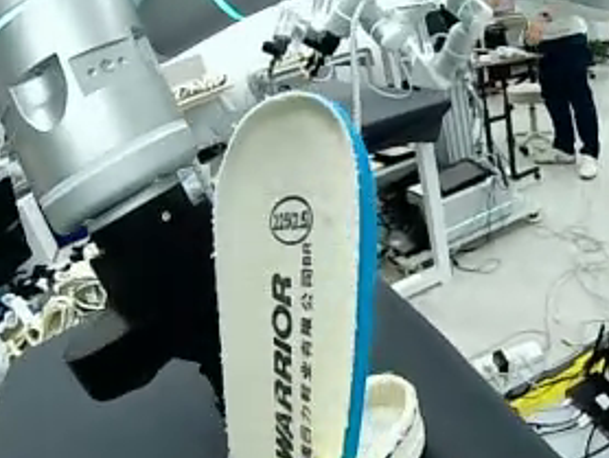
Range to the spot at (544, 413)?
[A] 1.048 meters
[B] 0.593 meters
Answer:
[A]
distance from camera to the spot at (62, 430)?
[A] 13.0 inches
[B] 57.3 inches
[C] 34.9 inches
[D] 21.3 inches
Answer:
[D]
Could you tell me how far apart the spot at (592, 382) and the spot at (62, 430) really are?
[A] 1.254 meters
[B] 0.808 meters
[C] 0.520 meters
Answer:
[A]
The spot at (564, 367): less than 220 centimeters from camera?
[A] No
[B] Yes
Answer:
[B]
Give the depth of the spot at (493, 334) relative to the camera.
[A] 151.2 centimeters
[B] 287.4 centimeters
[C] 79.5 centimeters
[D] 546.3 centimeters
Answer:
[A]
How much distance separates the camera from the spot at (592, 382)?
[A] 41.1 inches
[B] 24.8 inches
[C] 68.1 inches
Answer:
[A]
